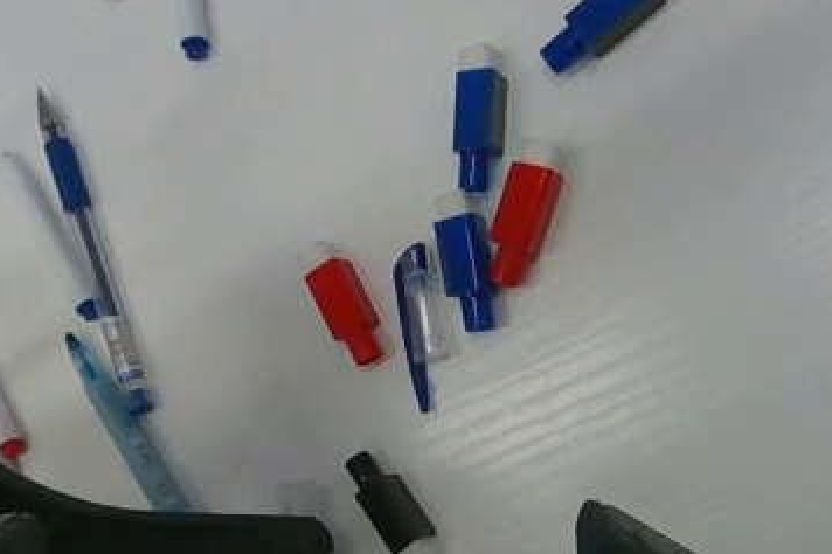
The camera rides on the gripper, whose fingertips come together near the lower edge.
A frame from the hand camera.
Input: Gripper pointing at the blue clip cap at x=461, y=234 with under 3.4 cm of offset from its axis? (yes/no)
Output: No.
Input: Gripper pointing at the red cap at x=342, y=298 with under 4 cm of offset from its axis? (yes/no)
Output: No.
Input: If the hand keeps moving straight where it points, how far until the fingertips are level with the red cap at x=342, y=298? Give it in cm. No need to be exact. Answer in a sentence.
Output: The forward offset of the red cap at x=342, y=298 from the gripper's fingertips along the tool axis is 13 cm.
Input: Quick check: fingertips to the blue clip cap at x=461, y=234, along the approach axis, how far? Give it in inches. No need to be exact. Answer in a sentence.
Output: Depth-wise, along the approach, the blue clip cap at x=461, y=234 lies in front of the fingers by 5 in.
